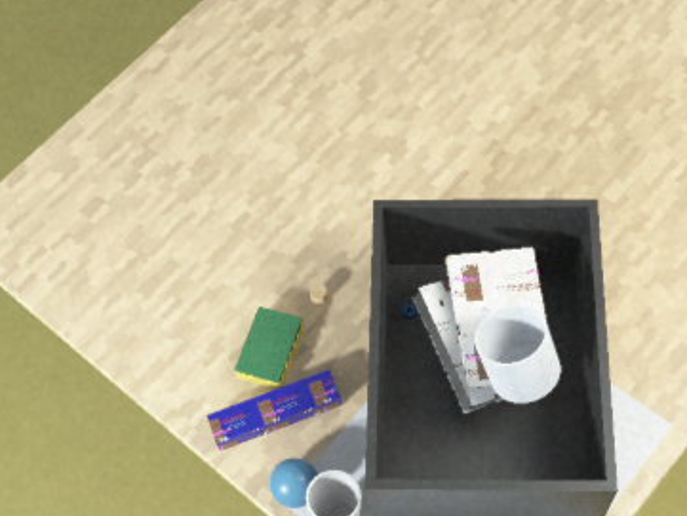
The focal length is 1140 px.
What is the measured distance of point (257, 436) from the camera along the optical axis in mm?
1574

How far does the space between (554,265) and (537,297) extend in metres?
0.151

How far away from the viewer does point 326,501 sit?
149.1cm

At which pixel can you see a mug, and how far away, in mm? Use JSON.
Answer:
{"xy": [516, 343], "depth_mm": 1485}

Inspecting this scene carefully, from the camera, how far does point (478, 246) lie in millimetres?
1619

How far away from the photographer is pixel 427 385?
5.206 feet

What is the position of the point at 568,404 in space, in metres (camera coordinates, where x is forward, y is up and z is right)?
(1.558, -0.202, 0.310)

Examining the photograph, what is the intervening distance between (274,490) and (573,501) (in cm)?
38.6

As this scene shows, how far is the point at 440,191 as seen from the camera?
173.6 cm

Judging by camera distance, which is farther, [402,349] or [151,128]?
[151,128]

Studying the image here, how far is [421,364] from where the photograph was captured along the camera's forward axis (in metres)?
1.602

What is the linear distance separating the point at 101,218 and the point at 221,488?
0.889 m

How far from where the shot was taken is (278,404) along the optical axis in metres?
1.558

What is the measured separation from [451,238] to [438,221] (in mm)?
52

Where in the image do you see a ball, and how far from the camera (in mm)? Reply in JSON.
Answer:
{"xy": [292, 482], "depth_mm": 1472}

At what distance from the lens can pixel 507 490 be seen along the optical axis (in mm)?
1340

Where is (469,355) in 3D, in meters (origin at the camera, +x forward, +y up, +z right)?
(1.484, -0.127, 0.165)

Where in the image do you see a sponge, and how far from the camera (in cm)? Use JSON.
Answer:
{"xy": [269, 347], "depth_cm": 160.2}
